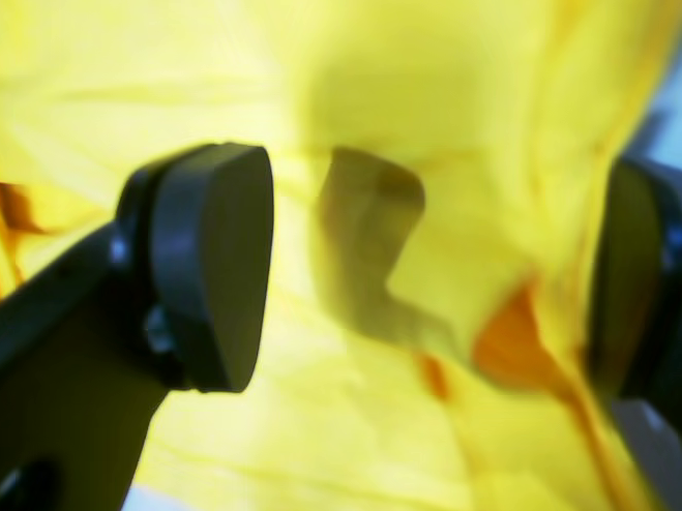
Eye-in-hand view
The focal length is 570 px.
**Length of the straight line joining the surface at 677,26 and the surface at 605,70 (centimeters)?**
1.3 centimeters.

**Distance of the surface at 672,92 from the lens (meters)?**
0.091 meters.

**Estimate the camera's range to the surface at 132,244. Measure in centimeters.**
8.0 centimeters.

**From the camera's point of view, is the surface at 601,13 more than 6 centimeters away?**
Yes.

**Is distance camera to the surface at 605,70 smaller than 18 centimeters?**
Yes.

